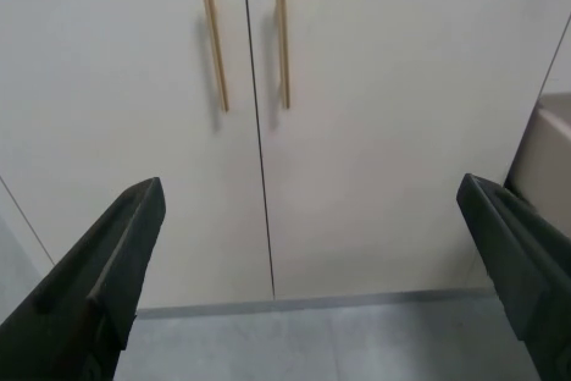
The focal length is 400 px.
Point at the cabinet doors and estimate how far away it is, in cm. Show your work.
Pixel: (383, 130)
Edge pixels: (261, 141), (519, 141)
Span in the image = 519 - 261 = 258 px
Actual span ≈ 40.7 cm
Depth = focal length * actual span / span in the image = 400 * 40.7 / 258 = 63.1 cm
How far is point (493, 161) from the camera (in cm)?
64.9
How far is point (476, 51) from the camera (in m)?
0.53
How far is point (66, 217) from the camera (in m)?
0.67
